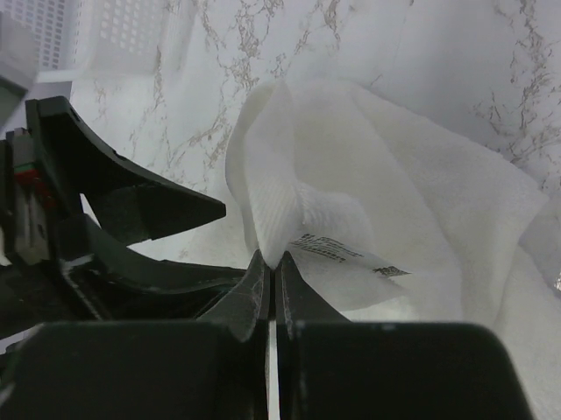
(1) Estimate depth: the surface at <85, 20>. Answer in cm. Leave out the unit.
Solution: 59.0
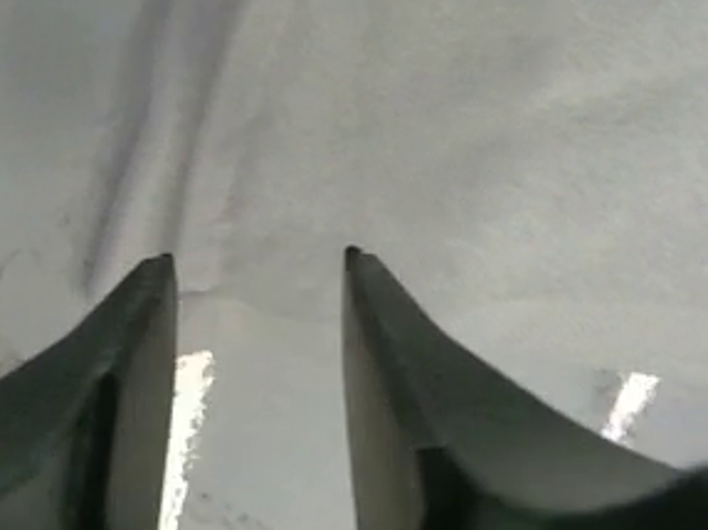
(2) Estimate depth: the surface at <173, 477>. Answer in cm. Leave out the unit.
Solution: 23.0
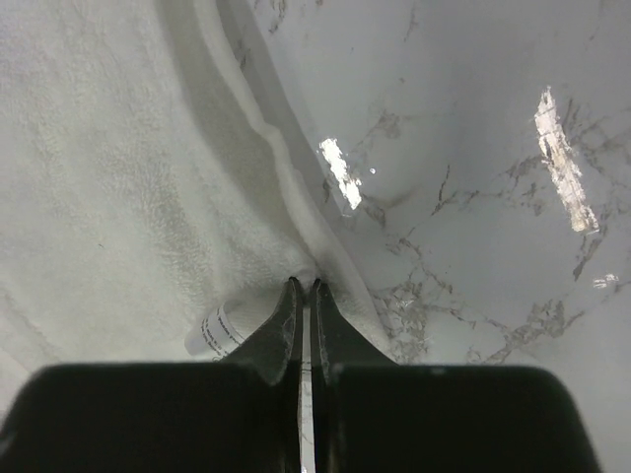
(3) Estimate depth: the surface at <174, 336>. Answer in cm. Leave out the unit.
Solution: 19.2
